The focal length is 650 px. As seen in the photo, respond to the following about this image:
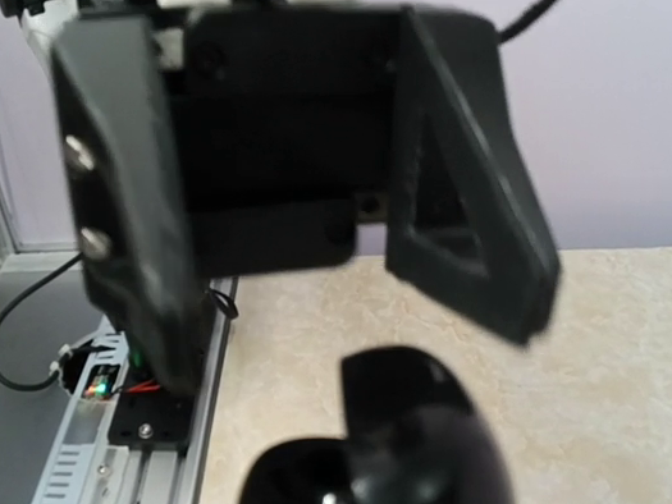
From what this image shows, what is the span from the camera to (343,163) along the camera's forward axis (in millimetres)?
169

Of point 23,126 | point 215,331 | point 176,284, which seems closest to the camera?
point 176,284

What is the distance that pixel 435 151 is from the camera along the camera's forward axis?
14.9cm

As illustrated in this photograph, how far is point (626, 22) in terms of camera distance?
2.078ft

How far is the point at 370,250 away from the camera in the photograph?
77.4 centimetres

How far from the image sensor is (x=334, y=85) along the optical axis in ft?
0.50

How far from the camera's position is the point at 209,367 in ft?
1.93

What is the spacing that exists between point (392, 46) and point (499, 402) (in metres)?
0.45

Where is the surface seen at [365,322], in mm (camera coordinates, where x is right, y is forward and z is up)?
(29, 635, -69)

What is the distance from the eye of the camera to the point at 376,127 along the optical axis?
0.17 m

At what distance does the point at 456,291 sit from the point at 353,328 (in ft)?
1.67

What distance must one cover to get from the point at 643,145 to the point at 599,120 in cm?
6.7

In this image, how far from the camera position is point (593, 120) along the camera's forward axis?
0.70 meters

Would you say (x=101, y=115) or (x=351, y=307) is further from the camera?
(x=351, y=307)

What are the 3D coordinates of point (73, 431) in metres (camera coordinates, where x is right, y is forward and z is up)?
(-0.224, 0.521, -0.153)

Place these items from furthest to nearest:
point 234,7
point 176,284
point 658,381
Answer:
point 658,381 → point 234,7 → point 176,284

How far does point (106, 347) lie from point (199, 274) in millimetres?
495

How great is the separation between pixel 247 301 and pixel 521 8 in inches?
16.07

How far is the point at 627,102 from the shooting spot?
684 mm

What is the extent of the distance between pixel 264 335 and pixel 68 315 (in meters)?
0.22

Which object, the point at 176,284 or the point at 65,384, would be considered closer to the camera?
the point at 176,284

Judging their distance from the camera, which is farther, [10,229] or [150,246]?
[10,229]

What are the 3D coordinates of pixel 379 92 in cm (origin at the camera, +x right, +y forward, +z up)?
(1.1, 15.8, 3.9)
